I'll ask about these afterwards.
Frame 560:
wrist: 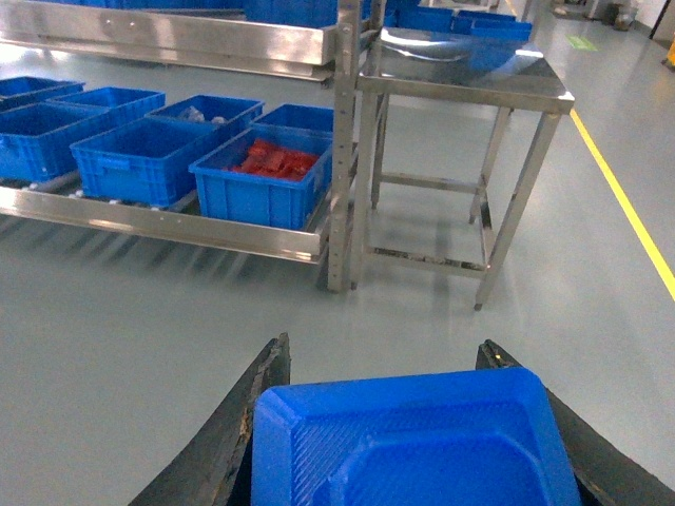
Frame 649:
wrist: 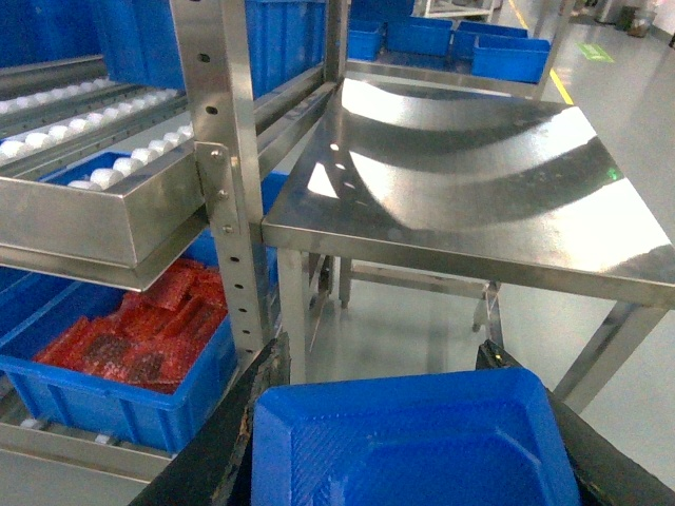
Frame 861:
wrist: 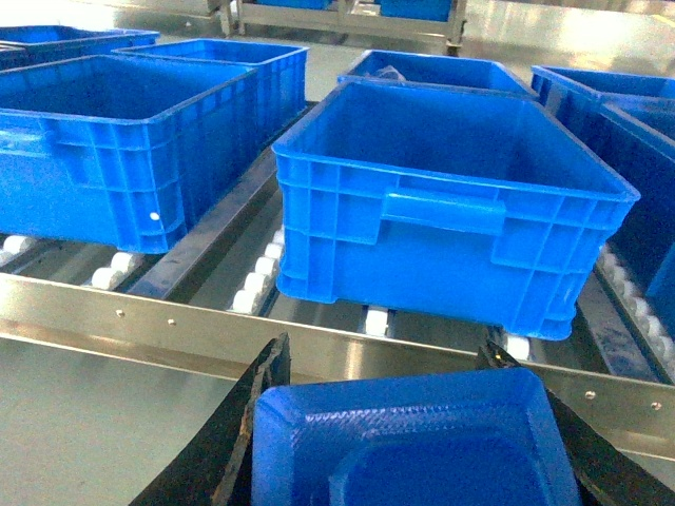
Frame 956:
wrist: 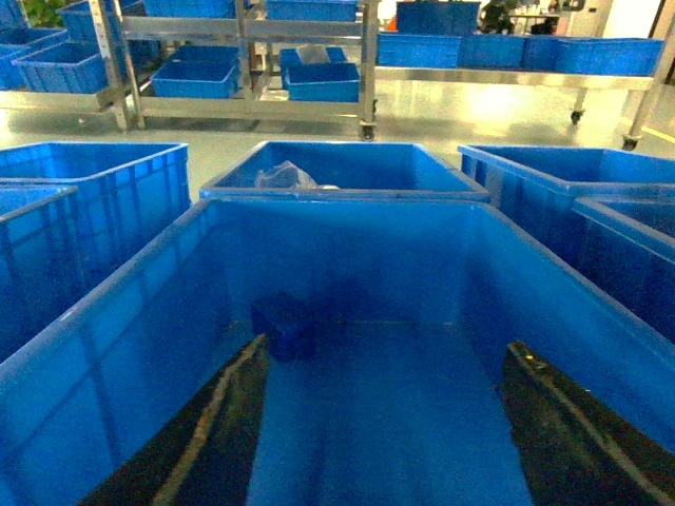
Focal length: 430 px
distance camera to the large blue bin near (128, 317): 276 millimeters
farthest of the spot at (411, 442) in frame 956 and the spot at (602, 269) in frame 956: the spot at (602, 269) in frame 956
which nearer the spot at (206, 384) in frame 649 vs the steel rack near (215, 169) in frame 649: the steel rack near (215, 169) in frame 649
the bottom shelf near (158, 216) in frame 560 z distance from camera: 1307 millimeters
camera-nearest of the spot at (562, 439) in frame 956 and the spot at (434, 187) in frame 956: the spot at (562, 439) in frame 956
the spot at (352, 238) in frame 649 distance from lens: 546 millimeters
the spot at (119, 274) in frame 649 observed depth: 394 millimeters
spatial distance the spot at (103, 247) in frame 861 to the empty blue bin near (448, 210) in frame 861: 458 millimeters
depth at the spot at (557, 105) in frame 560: 1060 millimeters
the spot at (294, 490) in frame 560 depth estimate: 58 millimeters
